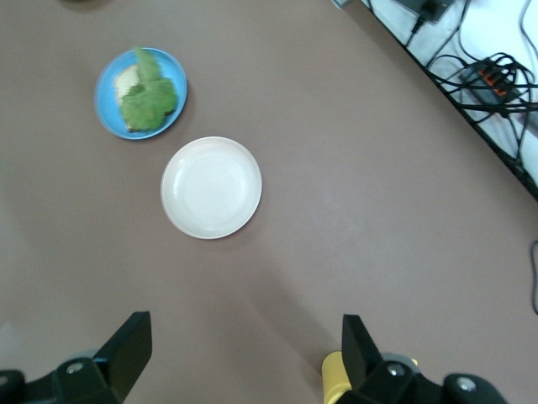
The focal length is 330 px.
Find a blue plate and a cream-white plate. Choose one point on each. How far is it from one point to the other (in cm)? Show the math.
Blue plate: pixel (107, 108), depth ~ 68.6 cm
Cream-white plate: pixel (212, 178), depth ~ 64.6 cm
Gap across the image ~ 27.7 cm
Depth gap = 68.6 - 64.6 = 4.0 cm
Straight-line distance = sqrt(gap across the image**2 + depth gap**2) = sqrt(27.7**2 + 4.0**2) = 28.0 cm
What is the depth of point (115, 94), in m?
0.695
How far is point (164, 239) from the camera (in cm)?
65.1
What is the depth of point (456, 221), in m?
0.579
